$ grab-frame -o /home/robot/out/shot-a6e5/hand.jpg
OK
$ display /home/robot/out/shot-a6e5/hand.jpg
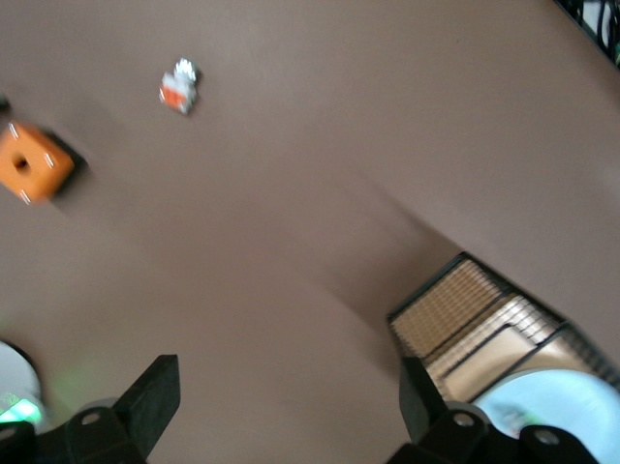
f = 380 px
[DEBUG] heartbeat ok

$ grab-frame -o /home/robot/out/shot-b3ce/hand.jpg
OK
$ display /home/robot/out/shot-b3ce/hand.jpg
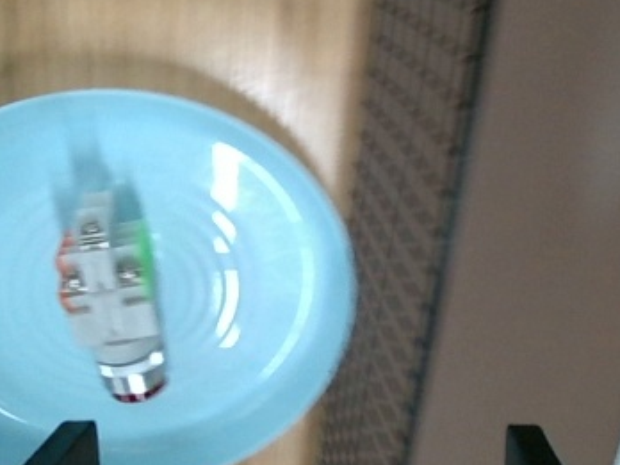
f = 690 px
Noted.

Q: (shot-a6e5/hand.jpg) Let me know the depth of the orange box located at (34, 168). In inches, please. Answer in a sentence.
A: The orange box located at (34, 168) has a depth from the camera of 19.7 inches.
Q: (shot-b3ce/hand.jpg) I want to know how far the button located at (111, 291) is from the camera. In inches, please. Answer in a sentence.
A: The camera sees the button located at (111, 291) at a depth of 10.7 inches.
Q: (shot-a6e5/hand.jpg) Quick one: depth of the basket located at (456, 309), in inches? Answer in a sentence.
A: The distance between the lens and the basket located at (456, 309) is 18.3 inches.
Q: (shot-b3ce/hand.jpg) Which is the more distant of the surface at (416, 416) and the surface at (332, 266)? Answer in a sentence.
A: Between the surface at (416, 416) and the surface at (332, 266), the greater distance from the camera belongs to the surface at (332, 266).
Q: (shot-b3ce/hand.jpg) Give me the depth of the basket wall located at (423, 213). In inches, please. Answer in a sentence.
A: Looking through the camera, the basket wall located at (423, 213) is about 8.6 inches away.
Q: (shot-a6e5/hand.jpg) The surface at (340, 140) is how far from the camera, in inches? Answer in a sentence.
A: The surface at (340, 140) appears at a camera distance of 21.1 inches.
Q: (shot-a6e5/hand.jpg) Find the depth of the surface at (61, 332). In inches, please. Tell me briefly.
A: The camera depth at the surface at (61, 332) is 24.4 inches.
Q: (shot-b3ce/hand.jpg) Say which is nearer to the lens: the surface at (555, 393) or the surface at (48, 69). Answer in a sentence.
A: Measured from the camera, the closer of the surface at (555, 393) and the surface at (48, 69) is the surface at (48, 69).
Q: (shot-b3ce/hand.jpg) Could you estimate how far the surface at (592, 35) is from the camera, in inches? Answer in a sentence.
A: The surface at (592, 35) has a depth from the camera of 17.3 inches.
